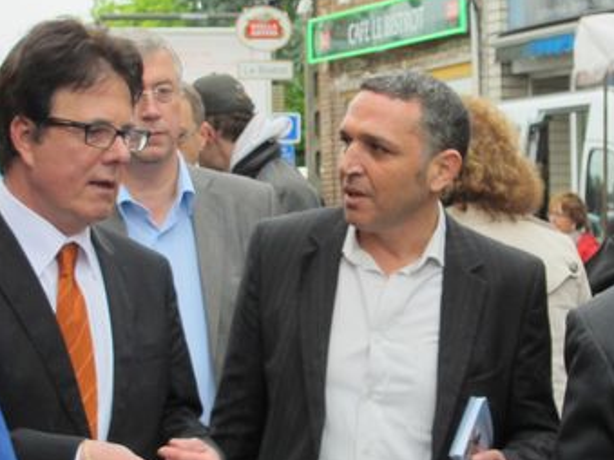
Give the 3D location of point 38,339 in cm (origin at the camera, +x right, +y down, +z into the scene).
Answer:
(-62, 25, 399)

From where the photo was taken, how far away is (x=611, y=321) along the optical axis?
11.5 feet

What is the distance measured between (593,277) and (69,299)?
2.48 meters

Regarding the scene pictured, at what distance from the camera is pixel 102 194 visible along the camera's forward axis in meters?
4.19

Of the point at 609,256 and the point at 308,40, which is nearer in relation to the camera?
the point at 609,256

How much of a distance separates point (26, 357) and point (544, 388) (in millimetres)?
1423

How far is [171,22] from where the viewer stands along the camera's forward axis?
66945 mm

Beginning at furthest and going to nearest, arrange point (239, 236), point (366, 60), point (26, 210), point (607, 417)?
1. point (366, 60)
2. point (239, 236)
3. point (26, 210)
4. point (607, 417)

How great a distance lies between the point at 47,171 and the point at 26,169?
0.25 ft

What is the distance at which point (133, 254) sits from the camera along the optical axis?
173 inches

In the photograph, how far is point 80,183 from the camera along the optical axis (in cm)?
416

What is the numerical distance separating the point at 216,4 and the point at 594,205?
3094 centimetres

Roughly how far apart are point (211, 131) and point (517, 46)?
64.2ft

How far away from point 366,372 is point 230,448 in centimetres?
46

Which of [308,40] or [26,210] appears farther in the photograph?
[308,40]

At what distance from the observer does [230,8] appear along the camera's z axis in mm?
46896

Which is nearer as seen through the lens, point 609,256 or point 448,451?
point 448,451

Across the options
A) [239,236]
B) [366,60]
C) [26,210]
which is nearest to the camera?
[26,210]

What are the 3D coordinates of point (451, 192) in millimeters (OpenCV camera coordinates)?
(502, -129, 5944)

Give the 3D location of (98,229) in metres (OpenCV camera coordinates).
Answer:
(-0.53, 0.00, 4.43)

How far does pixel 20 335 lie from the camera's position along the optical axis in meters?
3.99

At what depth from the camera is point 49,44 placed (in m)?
4.17

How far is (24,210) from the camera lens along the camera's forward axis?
4190mm
